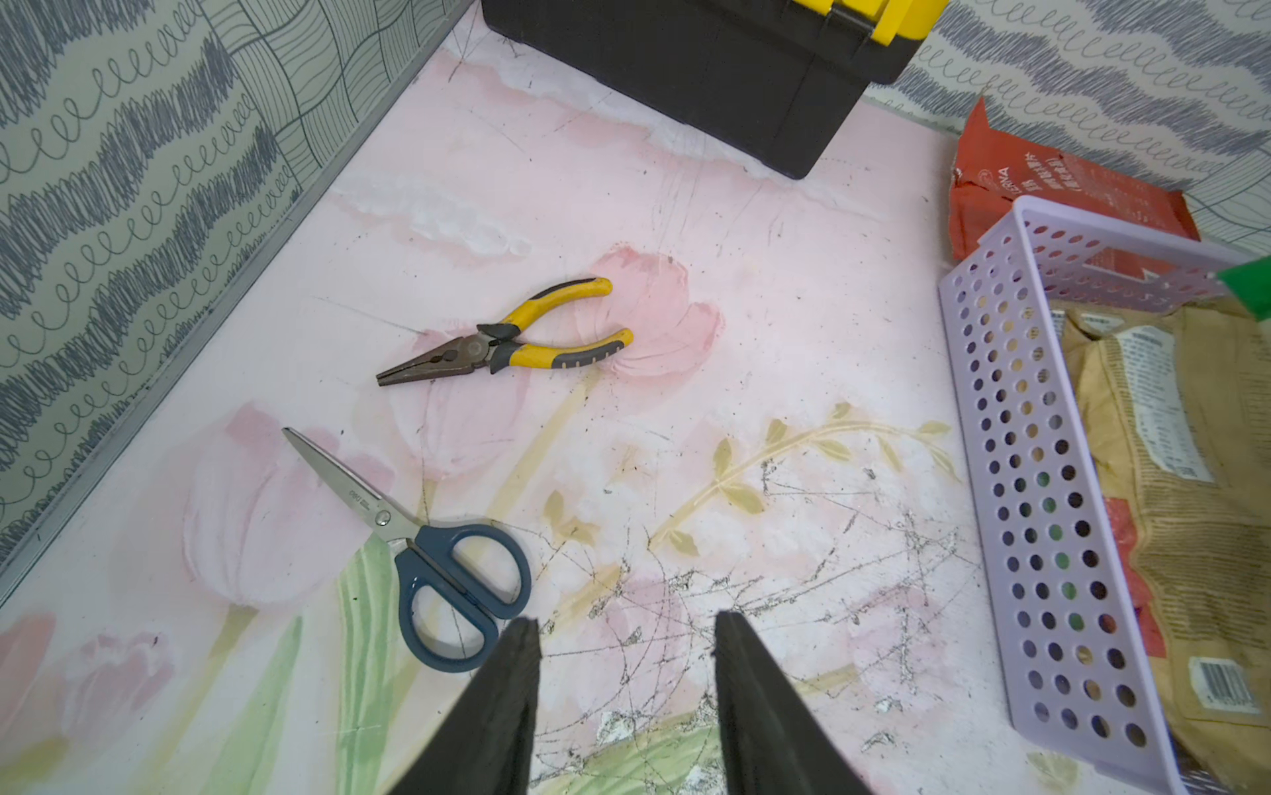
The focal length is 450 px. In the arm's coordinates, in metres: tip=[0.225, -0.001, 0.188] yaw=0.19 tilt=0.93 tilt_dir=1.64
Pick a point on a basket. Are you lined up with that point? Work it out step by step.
Basket: at (1052, 564)
Spot straight below the gripper: (580, 626)
Gap right in the image ≈ 0.264 m
Gap up in the image ≈ 0.029 m
Image right, in the arm's axes = (cos(yaw), sin(yaw)) = (cos(0.19), sin(0.19)) = (0.982, 0.189)
Image up, in the arm's axes = (-sin(yaw), cos(yaw)) = (-0.189, 0.982)
Move = gap right * image right + gap up * image up = 0.264 * (0.982, 0.189) + 0.029 * (-0.189, 0.982) = (0.254, 0.078) m
New position = tip + move = (0.225, -0.001) + (0.254, 0.078) = (0.479, 0.077) m
Length of the move = sqrt(0.254^2 + 0.078^2) = 0.266 m
Lined up (within 0.02 m)? 0.266 >= 0.02, so no
